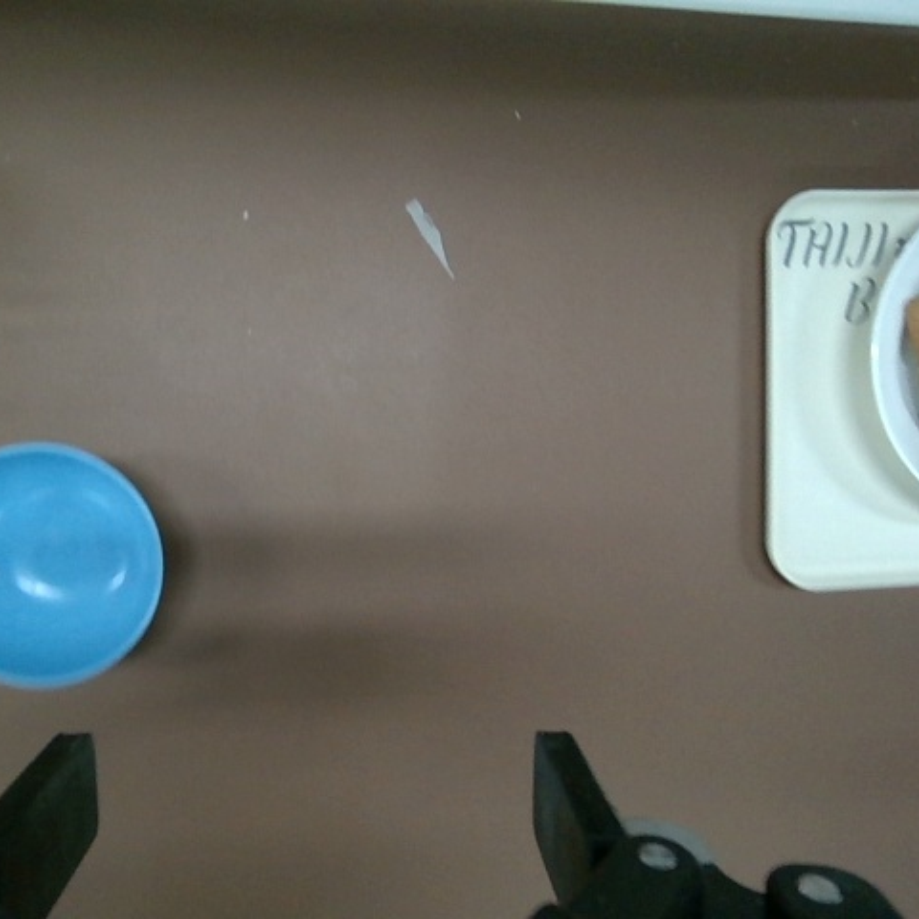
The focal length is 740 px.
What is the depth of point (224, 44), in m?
0.451
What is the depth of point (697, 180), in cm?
48.3
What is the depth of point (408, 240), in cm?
46.7
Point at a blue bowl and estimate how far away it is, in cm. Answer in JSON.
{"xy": [37, 554], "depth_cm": 44.5}
